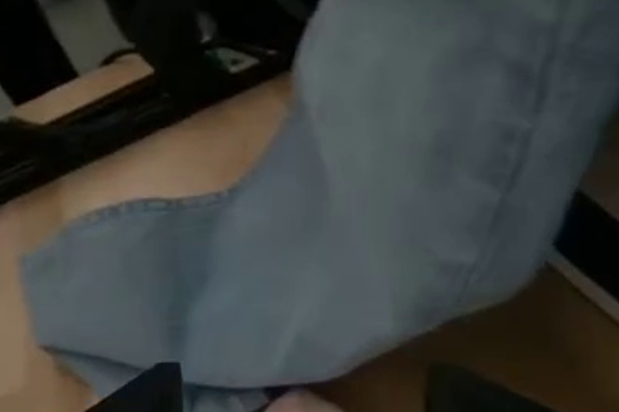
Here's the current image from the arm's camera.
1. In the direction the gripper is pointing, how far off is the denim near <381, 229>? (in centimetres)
12 cm
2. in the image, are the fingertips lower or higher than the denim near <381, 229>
lower
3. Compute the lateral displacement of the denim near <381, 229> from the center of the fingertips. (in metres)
right: 0.04 m
